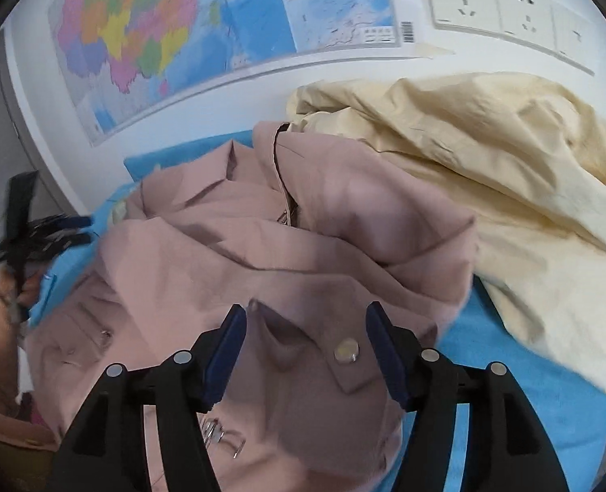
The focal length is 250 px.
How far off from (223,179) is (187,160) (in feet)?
0.68

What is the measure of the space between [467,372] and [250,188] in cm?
26.6

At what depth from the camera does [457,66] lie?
0.574 ft

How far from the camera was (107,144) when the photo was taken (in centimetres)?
51.0

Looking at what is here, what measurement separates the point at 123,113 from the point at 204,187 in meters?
0.40

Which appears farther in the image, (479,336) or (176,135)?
(176,135)

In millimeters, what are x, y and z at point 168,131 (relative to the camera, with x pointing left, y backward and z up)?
(266, -407, 229)

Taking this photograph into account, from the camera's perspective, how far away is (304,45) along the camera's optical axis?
0.734 feet

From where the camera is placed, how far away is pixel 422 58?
0.19 meters

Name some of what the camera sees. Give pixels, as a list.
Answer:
- pink jacket [263, 268]

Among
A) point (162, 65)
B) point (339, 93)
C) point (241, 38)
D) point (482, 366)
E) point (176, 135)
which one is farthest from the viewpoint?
point (176, 135)

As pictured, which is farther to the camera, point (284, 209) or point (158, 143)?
point (158, 143)

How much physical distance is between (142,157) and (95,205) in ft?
2.50

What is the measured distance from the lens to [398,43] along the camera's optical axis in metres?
0.18

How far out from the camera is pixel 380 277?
15.6 centimetres

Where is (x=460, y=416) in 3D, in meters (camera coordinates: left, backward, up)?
(-0.094, -0.100, -0.101)

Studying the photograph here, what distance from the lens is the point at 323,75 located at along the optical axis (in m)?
0.25

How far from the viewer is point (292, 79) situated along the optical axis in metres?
0.27
